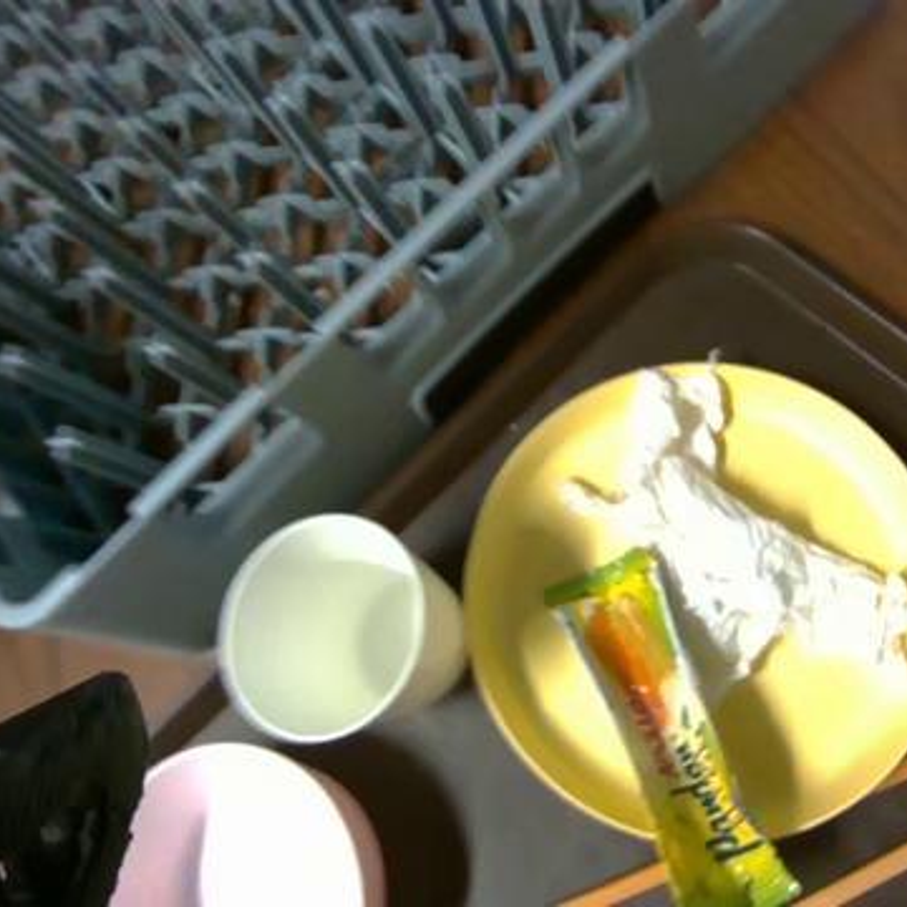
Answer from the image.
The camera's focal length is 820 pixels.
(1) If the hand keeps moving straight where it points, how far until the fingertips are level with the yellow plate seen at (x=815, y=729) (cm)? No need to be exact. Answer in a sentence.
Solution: Depth-wise, along the approach, the yellow plate seen at (x=815, y=729) lies in front of the fingers by 16 centimetres.
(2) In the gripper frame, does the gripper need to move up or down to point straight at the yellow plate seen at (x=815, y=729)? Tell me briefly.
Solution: Move down.
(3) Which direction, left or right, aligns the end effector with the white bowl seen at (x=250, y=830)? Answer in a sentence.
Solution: With respect to the fingers, the white bowl seen at (x=250, y=830) is located on the left.
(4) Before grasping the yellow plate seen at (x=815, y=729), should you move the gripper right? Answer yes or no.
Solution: Yes.
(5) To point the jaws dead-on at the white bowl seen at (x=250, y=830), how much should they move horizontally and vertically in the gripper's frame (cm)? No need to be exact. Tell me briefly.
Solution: You'd move 12 centimetres left and 21 centimetres down.
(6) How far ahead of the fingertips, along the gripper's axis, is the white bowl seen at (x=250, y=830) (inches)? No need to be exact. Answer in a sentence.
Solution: The approach-axis offset between the TCP and the white bowl seen at (x=250, y=830) is 7 inches.
